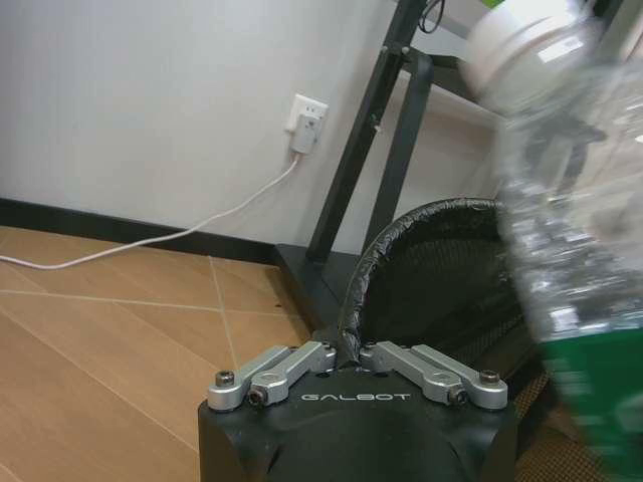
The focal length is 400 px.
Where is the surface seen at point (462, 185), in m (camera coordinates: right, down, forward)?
(0.420, -0.188, 1.191)

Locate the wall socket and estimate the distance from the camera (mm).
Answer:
[310,106], 917 mm

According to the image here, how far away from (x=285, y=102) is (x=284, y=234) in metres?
0.33

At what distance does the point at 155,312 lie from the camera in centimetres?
72.8

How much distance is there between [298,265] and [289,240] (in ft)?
0.54

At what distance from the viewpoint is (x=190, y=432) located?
53.0 cm

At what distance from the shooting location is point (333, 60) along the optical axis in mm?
893

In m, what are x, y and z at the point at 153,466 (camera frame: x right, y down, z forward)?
(-0.204, 0.262, 0.471)

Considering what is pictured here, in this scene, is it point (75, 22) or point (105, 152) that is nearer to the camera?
point (75, 22)

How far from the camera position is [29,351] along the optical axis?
21.89 inches

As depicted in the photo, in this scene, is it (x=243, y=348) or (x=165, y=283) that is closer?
(x=243, y=348)

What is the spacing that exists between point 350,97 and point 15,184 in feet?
2.42

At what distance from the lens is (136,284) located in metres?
0.79

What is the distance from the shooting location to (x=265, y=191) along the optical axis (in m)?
0.98

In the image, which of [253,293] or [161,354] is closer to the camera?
[161,354]

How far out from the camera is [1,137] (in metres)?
0.74

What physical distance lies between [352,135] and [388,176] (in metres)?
0.18

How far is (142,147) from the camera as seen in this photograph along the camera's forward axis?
83.7 centimetres
